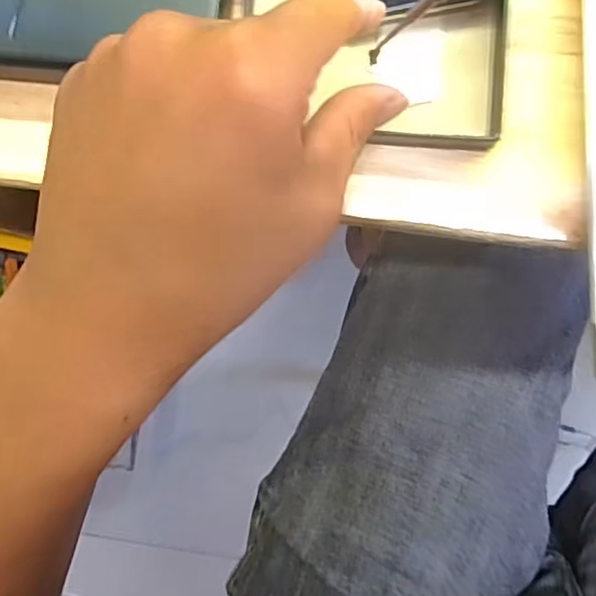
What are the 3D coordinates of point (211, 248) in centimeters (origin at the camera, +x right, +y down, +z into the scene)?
(-2.0, -1.2, 14.4)

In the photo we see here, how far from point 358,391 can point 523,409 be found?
0.294 feet

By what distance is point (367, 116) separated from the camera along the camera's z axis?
18.5 cm

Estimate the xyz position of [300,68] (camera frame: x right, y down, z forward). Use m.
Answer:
(0.000, -0.054, 0.136)

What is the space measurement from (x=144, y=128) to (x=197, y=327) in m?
0.049

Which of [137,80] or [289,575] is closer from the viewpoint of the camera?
[137,80]

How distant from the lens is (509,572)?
38.7 centimetres

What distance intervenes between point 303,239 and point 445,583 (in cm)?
26.8

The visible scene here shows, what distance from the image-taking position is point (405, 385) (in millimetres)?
349

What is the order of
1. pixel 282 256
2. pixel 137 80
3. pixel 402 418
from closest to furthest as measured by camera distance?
1. pixel 137 80
2. pixel 282 256
3. pixel 402 418

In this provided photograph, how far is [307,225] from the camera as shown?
0.165 m

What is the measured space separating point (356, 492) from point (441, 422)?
0.203 ft

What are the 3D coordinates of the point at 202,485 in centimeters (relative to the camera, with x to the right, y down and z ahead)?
(-12.6, 23.6, 84.7)

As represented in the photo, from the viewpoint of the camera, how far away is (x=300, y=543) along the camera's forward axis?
37.5 centimetres

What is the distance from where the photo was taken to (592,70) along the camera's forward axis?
0.682ft

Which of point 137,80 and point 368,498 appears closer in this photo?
point 137,80

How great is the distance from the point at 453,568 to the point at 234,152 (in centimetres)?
30.7

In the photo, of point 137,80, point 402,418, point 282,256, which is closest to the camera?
point 137,80

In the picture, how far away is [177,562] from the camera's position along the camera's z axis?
0.782 m

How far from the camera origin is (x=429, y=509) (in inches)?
13.86

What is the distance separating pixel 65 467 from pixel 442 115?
17.2 cm

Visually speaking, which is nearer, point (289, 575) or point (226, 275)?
point (226, 275)

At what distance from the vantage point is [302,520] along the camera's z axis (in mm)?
379
